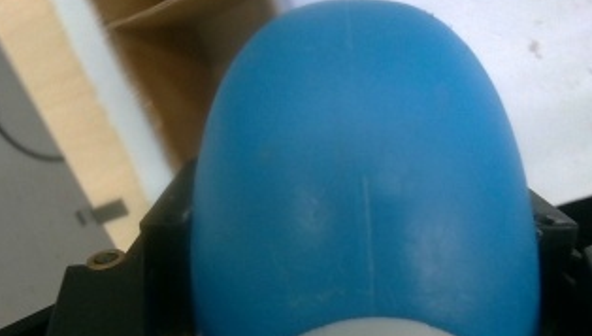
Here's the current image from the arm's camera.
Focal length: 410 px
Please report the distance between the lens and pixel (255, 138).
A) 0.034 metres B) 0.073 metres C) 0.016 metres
B
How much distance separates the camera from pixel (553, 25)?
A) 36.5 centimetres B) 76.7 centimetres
A
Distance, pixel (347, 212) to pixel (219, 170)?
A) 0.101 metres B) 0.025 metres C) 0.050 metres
B
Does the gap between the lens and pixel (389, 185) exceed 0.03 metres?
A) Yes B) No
A
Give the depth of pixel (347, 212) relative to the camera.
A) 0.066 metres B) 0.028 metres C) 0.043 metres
A
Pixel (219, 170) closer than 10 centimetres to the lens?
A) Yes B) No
A
